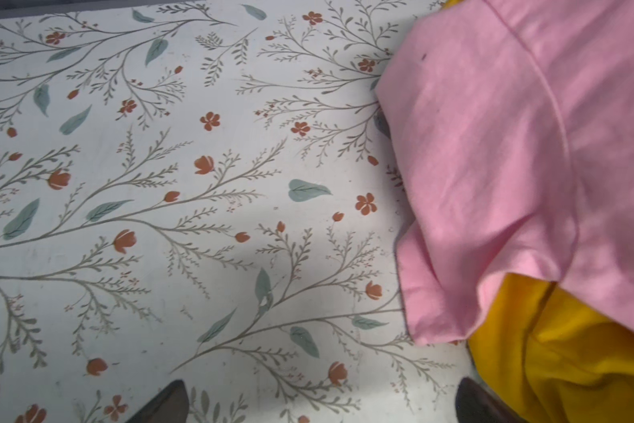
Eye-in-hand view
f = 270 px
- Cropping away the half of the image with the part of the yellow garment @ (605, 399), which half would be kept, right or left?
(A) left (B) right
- A
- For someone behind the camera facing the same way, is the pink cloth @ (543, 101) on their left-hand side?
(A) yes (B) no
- B
